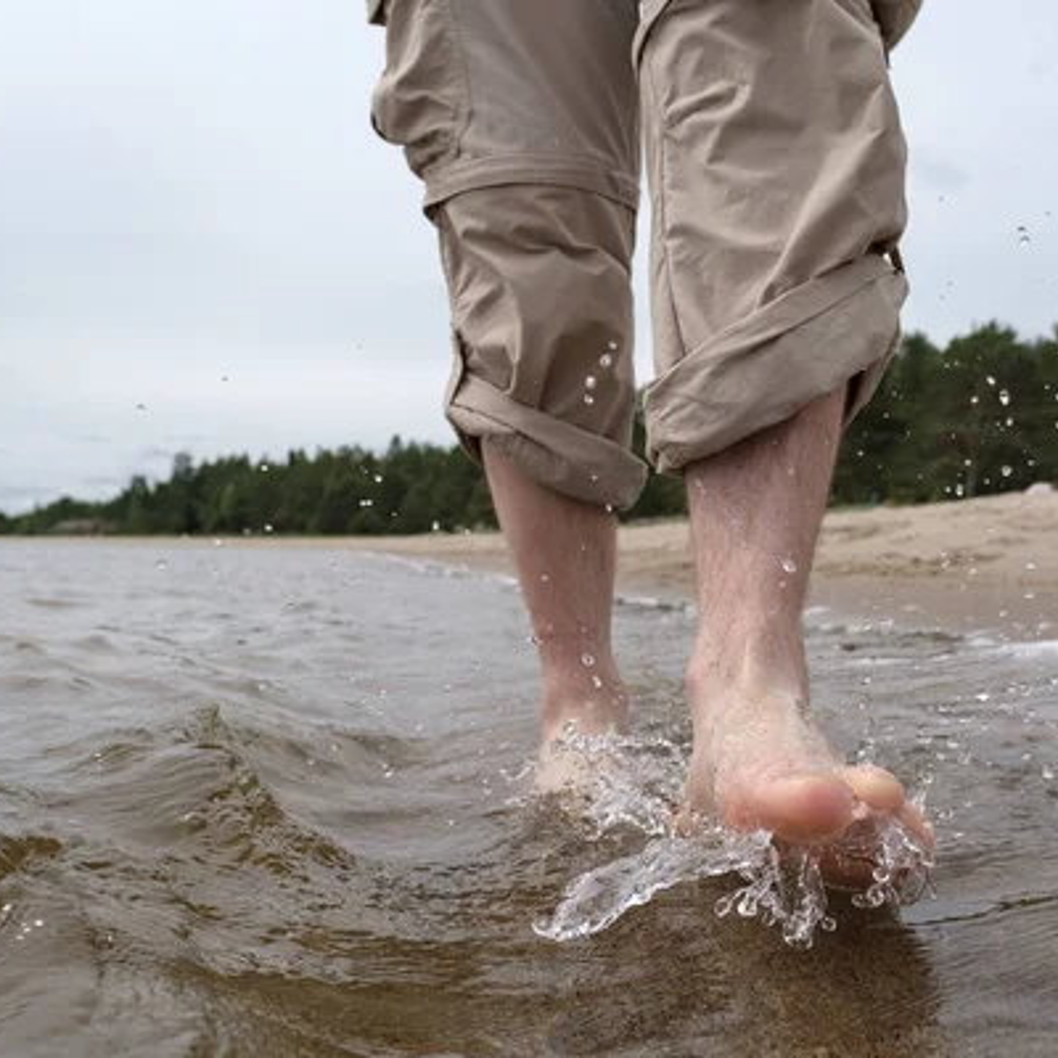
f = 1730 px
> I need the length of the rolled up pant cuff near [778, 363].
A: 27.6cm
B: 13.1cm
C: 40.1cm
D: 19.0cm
D: 19.0cm
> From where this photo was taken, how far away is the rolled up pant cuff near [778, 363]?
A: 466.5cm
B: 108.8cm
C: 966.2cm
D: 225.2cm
B: 108.8cm
